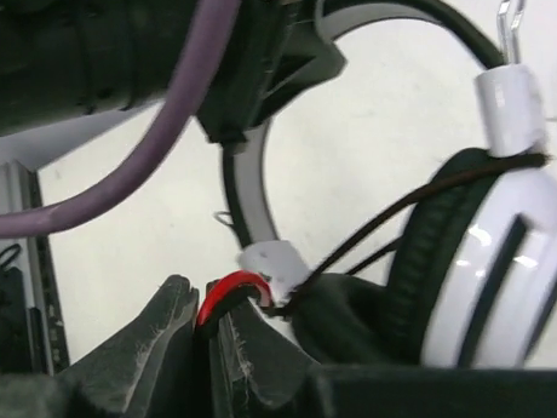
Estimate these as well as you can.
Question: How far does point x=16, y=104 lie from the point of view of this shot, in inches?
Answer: The camera is 6.6in from point x=16, y=104.

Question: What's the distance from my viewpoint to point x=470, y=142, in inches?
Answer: Maybe 20.9in.

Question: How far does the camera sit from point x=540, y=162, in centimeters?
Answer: 21.0cm, roughly.

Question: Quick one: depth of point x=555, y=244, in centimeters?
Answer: 20.1cm or so.

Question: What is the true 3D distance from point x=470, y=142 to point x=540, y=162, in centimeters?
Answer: My estimate is 33.4cm.

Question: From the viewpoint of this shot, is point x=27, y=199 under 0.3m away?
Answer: No.

